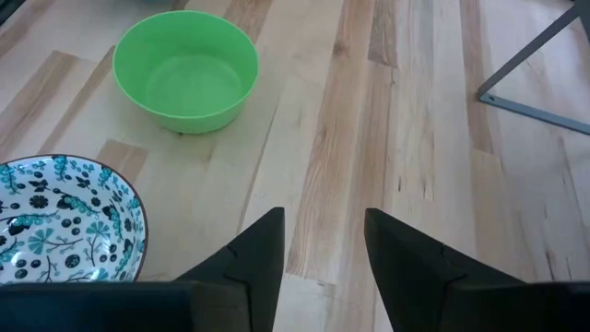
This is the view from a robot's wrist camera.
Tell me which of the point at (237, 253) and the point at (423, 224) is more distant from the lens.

The point at (423, 224)

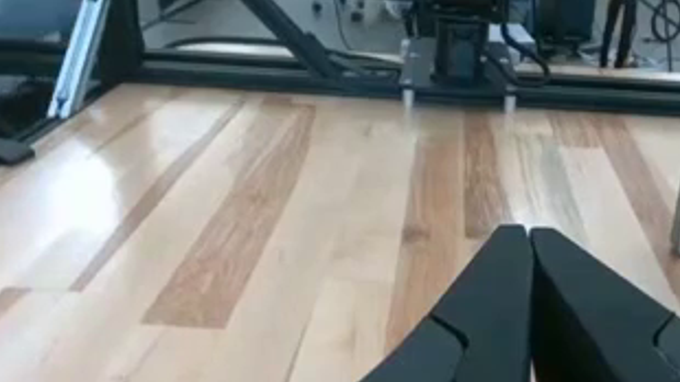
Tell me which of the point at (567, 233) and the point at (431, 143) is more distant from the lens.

The point at (431, 143)

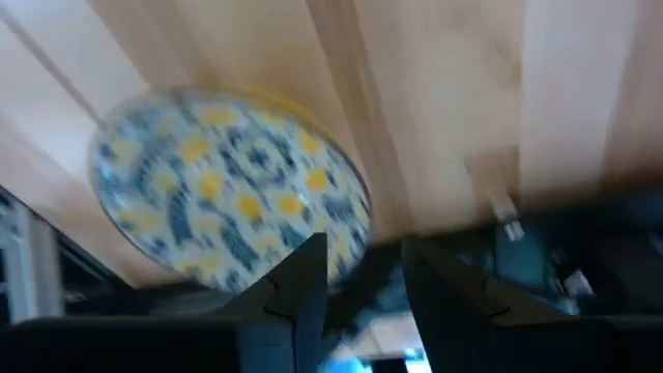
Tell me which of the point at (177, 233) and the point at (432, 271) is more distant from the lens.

The point at (177, 233)

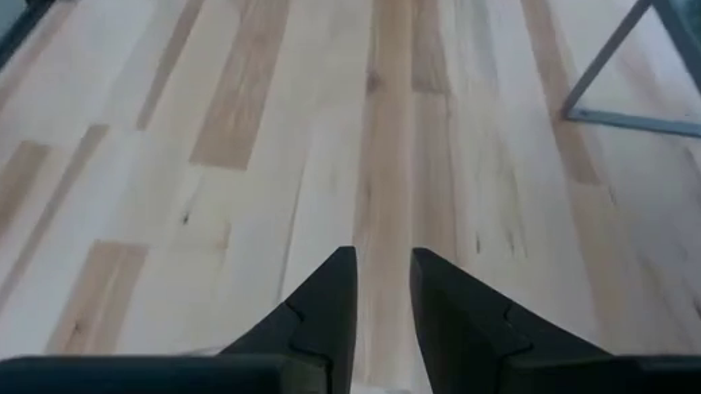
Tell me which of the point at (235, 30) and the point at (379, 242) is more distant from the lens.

The point at (235, 30)

